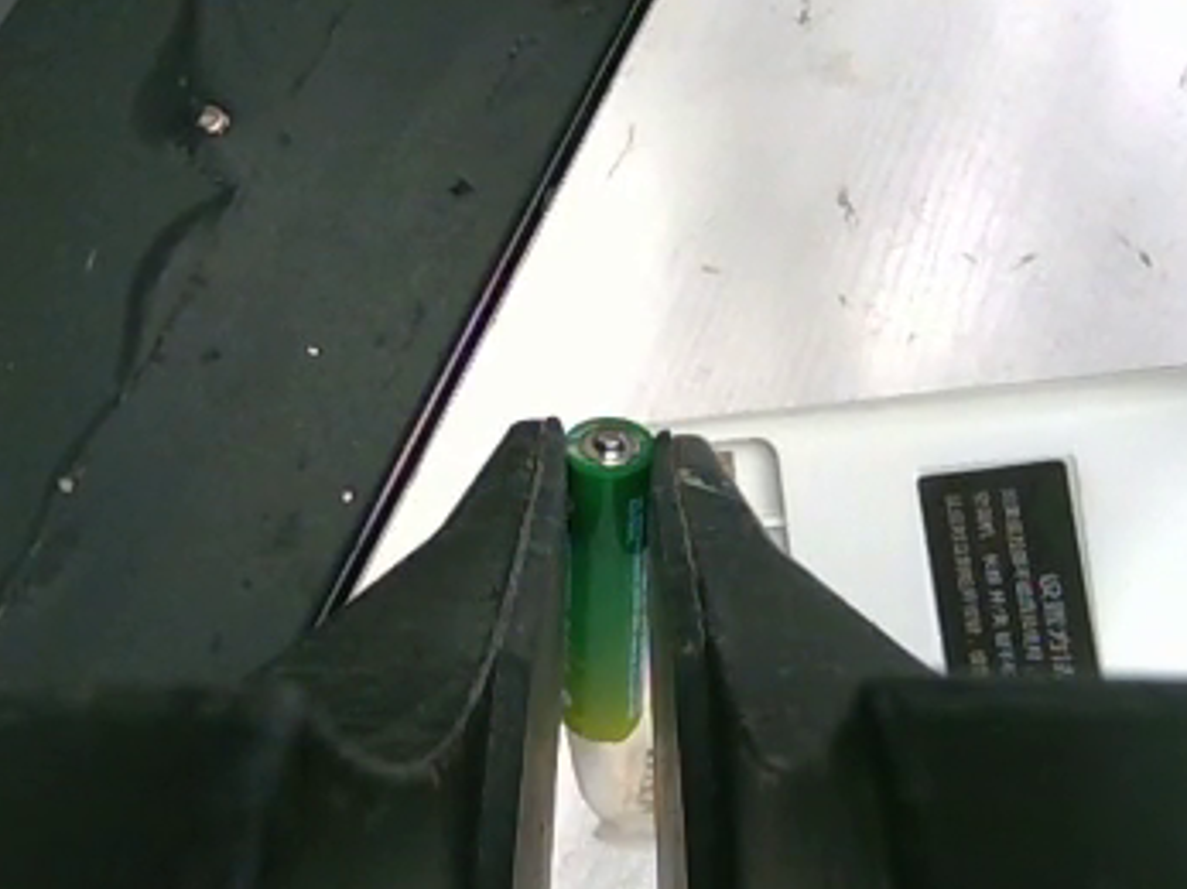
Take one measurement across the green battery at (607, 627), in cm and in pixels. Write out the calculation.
True span ~ 3.4 cm
Opposite edges: (605, 740), (611, 422)
Apparent span = sqrt((611 - 605)**2 + (740 - 422)**2) = 318 px
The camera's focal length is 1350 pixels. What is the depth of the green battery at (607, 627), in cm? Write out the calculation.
Distance = focal length * true span / apparent span = 1350 * 3.4 / 318 = 14.4 cm
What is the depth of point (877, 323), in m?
0.330
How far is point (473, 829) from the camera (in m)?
0.066
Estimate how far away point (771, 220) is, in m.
0.333
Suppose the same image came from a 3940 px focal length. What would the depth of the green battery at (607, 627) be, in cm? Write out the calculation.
Distance = focal length * true span / apparent span = 3940 * 3.4 / 318 = 42.1 cm
